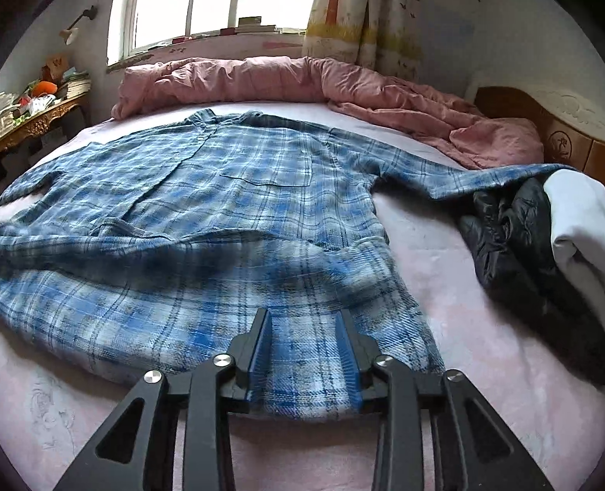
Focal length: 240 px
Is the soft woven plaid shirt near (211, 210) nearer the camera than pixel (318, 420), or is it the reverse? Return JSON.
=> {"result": "pixel (318, 420)"}
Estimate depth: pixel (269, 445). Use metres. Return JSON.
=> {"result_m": 0.082}
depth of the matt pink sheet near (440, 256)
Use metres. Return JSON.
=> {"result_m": 0.201}
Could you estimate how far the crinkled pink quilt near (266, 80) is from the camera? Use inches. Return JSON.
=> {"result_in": 29.4}
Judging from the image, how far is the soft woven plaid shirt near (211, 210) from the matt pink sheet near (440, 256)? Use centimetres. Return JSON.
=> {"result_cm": 22.8}
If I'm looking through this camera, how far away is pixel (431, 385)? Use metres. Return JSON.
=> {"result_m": 0.063}
